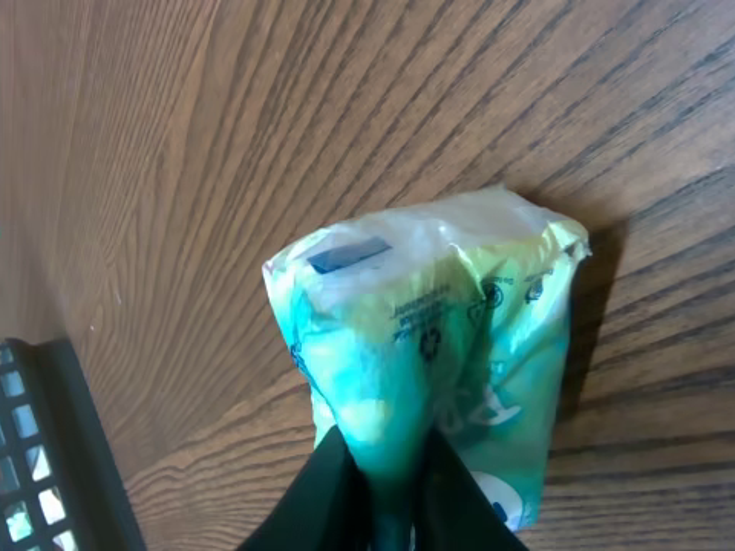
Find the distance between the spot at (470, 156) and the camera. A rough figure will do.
I'd estimate 0.11 m.
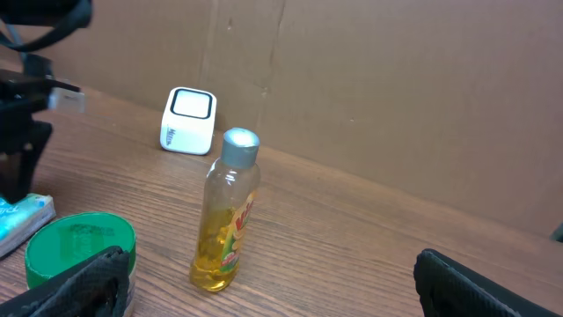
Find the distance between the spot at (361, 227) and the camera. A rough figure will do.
I'd estimate 0.46 m.
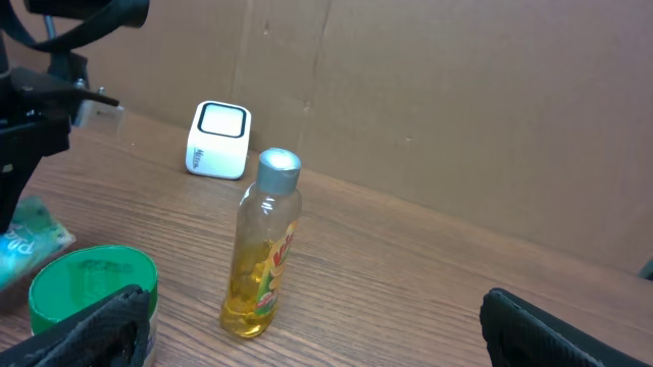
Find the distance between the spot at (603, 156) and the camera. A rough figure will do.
I'd estimate 0.53 m.
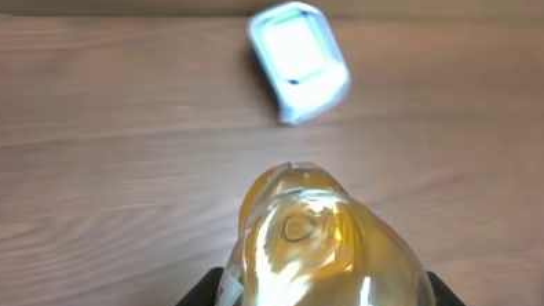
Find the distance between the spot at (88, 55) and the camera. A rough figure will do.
I'd estimate 0.57 m.
